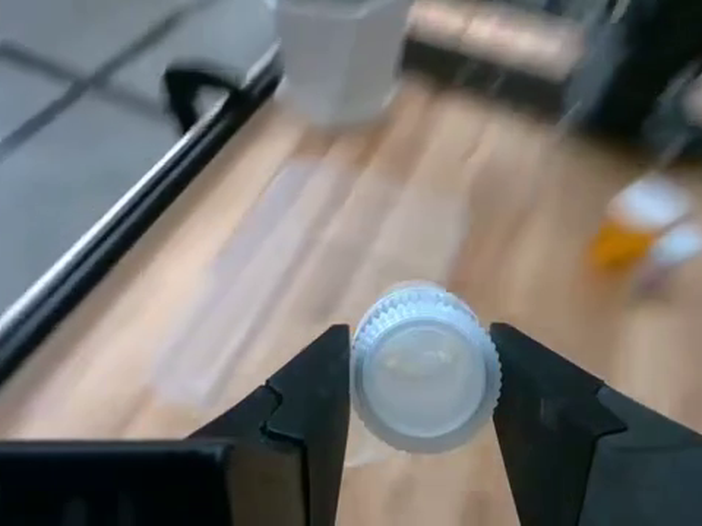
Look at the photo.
<question>Which is farther away in this picture, pixel (x=547, y=173) or pixel (x=633, y=433)?</question>
<answer>pixel (x=547, y=173)</answer>
<question>Which is farther away in this picture, pixel (x=81, y=403) or pixel (x=57, y=450)?</question>
<answer>pixel (x=81, y=403)</answer>
<question>Which is farther away in this picture, pixel (x=231, y=60) or pixel (x=410, y=222)?</question>
<answer>pixel (x=231, y=60)</answer>
